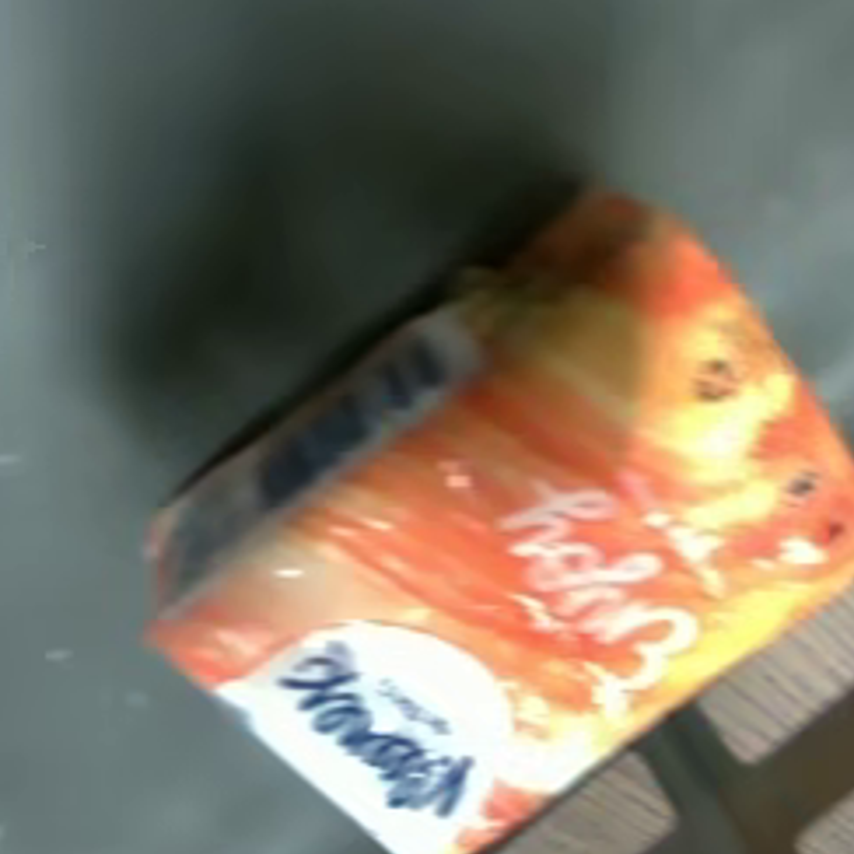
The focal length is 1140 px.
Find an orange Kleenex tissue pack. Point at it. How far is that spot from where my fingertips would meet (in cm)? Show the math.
Where the fingertips would meet: pixel (372, 759), depth ≈ 9.5 cm
Orange Kleenex tissue pack: pixel (558, 509), depth ≈ 11.8 cm
Ahead = object depth - fingertip depth = 11.8 - 9.5 = 2.3 cm
Right of the fingertips ≈ 1.9 cm
Down from the fingertips ≈ -1.8 cm
Total distance = sqrt(ahead^2 + right^2 + down^2) = sqrt(2.3^2 + 1.9^2 + (-1.8)^2) = 3.5 cm
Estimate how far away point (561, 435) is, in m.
0.115
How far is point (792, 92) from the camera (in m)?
0.135
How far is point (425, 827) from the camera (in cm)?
13.4
